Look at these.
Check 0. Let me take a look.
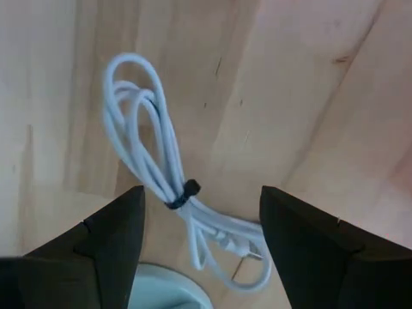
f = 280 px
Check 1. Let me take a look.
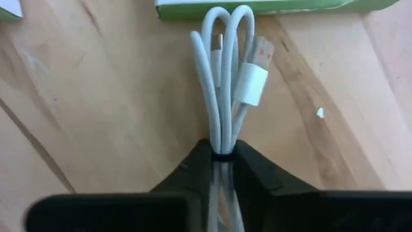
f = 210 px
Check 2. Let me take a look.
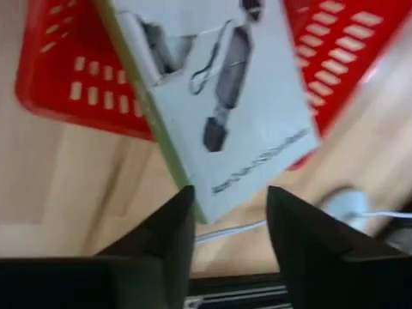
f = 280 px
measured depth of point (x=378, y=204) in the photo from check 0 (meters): 0.170
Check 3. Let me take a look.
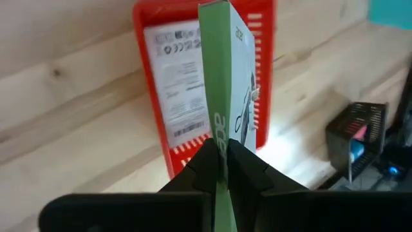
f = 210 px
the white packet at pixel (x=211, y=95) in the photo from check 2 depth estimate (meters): 0.122
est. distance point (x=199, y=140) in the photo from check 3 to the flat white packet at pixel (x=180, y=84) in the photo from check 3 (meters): 0.072
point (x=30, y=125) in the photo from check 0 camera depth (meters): 0.141
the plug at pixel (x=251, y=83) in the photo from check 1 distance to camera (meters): 0.094
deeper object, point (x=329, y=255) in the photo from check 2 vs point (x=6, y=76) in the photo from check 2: point (x=6, y=76) in the photo from check 2
